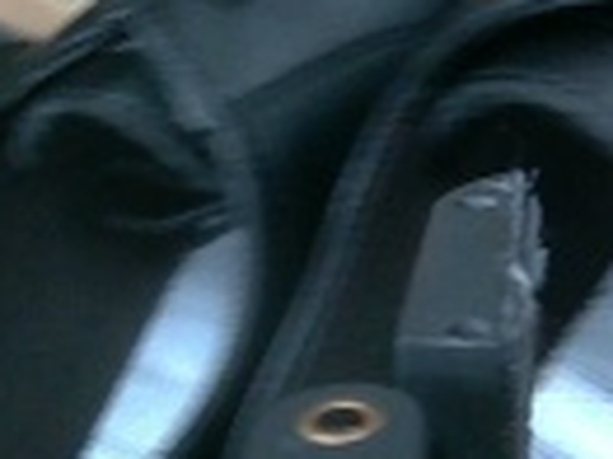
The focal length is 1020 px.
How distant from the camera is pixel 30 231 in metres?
0.256

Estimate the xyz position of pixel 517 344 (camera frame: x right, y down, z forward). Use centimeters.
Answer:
(1.6, 0.9, 7.6)

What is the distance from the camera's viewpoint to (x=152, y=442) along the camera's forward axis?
0.844ft

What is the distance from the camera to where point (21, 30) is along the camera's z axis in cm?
36.0

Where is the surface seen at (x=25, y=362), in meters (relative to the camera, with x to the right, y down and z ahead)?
(-0.062, 0.030, 0.256)

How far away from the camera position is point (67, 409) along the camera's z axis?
10.29 inches

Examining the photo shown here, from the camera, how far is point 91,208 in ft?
0.854

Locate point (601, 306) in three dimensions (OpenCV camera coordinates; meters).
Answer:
(0.063, 0.017, 0.210)

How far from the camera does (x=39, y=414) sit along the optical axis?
258 mm

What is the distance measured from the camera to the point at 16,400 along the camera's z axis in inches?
10.04

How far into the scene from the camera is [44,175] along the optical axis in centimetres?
25.5

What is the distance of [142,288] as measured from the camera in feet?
0.882
